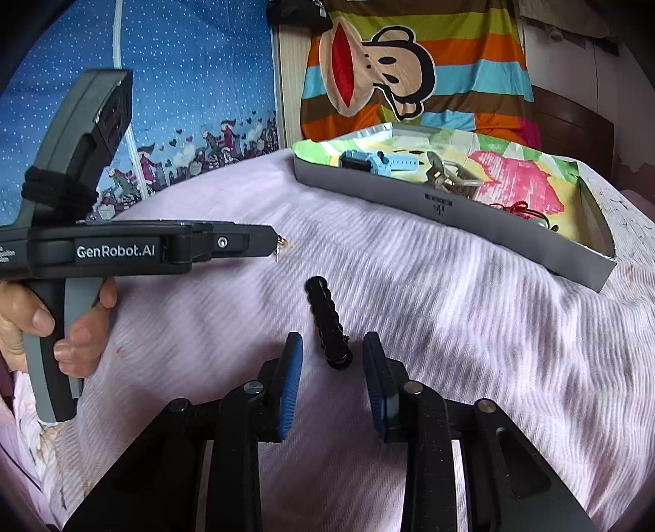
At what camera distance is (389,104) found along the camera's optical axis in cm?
103.1

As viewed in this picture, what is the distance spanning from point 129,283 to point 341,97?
1329 millimetres

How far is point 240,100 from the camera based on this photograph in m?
0.810

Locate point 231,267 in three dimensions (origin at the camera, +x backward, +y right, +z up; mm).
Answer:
(-160, -65, 5)

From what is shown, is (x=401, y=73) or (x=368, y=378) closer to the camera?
(x=368, y=378)

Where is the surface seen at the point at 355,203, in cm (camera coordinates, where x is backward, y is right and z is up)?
(-22.1, 2.4, 6.6)

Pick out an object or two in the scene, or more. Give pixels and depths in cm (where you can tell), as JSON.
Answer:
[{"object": "black beaded bracelet", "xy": [328, 323]}, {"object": "blue printed wall cloth", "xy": [184, 82], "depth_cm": 58.4}]

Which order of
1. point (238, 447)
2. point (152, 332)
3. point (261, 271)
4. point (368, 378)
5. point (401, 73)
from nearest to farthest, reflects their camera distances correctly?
point (238, 447)
point (368, 378)
point (152, 332)
point (261, 271)
point (401, 73)

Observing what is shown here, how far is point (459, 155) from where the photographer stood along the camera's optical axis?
0.307 m

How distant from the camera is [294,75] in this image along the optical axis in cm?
103.7

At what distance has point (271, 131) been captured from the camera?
1029mm

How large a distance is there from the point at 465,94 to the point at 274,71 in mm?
963

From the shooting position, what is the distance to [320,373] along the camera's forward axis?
0.114 m

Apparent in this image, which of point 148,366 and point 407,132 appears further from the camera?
point 407,132

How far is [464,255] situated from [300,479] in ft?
0.490

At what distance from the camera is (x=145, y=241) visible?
7.0cm

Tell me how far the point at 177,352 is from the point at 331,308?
3.53 inches

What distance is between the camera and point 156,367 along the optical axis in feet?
0.344
